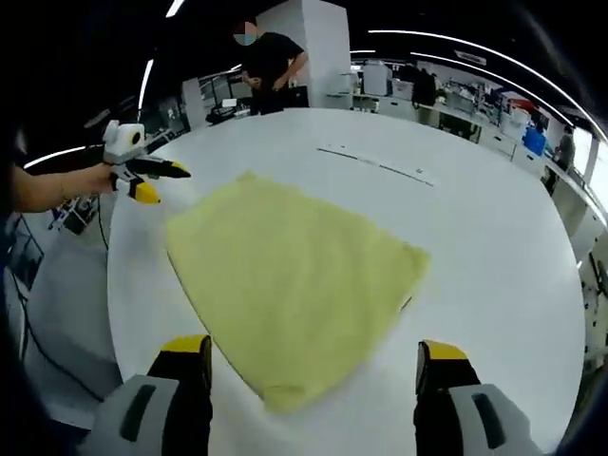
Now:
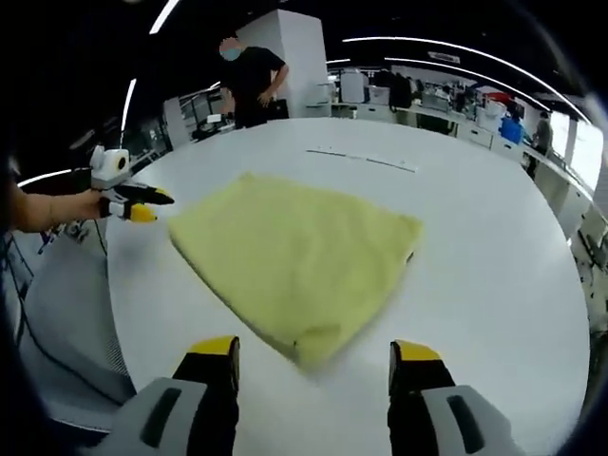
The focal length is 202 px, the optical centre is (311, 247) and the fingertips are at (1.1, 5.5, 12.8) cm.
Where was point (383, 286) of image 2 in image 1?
[371, 335]
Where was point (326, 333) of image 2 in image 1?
[291, 392]
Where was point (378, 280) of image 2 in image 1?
[367, 327]
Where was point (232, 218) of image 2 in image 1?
[224, 227]
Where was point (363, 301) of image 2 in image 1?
[344, 353]
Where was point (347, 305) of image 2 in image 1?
[325, 357]
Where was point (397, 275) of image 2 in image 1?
[387, 325]
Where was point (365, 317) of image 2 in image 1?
[343, 372]
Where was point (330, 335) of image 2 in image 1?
[295, 395]
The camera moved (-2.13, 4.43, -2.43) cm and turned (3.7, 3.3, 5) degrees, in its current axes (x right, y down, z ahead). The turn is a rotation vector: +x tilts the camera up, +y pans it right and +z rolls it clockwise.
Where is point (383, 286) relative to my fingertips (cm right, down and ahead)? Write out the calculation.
In image 1: (371, 335)
Lens distortion: too large to triangulate
Depth by eye: about 17.4 cm
Right of the camera: about 6.5 cm
Down from the camera: about 3.6 cm
Offset = (right, down, depth) - fingertips = (6.5, 3.6, 17.4) - (1.1, 5.5, 12.8) = (5.4, -1.9, 4.6) cm
If I closed now, would that point be between the fingertips? no
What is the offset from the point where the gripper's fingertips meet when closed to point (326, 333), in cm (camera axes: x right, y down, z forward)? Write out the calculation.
In image 1: (291, 392)
Lens distortion: too large to triangulate
Depth by eye: about 14.4 cm
Right of the camera: about 1.1 cm
Down from the camera: about 6.6 cm
Offset = (right, down, depth) - fingertips = (1.1, 6.6, 14.4) - (1.1, 5.5, 12.8) = (0.0, 1.1, 1.6) cm
If I closed now, would that point be between the fingertips? no
